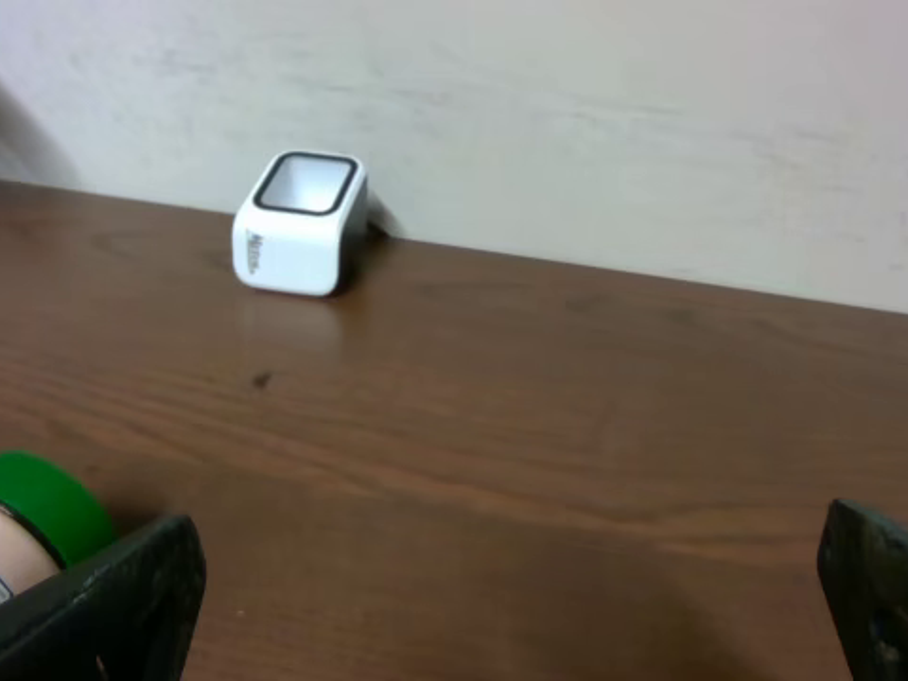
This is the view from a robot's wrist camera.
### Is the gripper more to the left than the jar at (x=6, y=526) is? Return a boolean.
False

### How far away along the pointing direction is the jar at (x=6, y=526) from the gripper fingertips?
93 mm

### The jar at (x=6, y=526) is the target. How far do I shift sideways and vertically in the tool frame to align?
Left: 173 mm, then down: 78 mm

